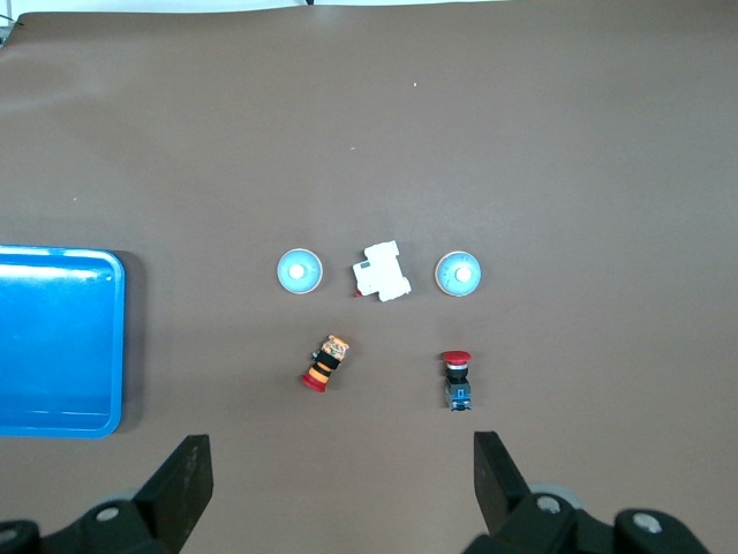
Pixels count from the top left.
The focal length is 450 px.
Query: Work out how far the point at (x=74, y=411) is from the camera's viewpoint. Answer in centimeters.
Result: Around 64 centimeters.
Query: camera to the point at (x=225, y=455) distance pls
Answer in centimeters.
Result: Around 65 centimeters.
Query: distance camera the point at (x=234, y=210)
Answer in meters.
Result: Around 0.64 meters.
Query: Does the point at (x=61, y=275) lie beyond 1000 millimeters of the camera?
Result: No.
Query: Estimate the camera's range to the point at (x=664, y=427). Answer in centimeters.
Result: Around 66 centimeters.
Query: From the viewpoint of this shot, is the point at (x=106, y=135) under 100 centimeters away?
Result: Yes.
